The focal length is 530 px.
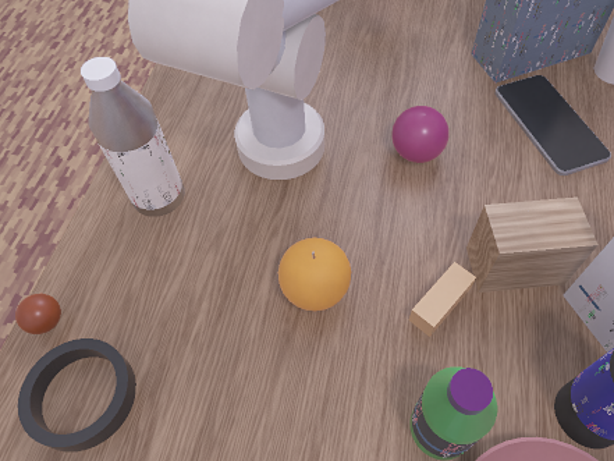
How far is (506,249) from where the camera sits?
47.3 centimetres

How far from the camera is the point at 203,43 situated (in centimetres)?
37.5

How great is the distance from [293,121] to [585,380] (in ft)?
1.241

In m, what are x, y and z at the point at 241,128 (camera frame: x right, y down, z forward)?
(-0.078, -0.121, 0.629)

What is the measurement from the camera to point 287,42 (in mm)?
481

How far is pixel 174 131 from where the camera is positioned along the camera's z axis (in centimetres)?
67.8

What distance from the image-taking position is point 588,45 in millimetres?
708

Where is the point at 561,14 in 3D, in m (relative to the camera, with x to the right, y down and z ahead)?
(0.317, -0.268, 0.638)

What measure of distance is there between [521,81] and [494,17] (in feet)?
0.306

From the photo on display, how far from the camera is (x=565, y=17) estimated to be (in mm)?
645

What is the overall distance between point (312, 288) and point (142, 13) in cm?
26.8

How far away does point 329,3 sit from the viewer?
474mm

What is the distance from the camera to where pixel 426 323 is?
1.652 ft

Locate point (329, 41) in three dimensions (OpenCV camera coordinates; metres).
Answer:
(0.033, -0.276, 0.760)

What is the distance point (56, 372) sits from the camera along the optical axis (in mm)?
514
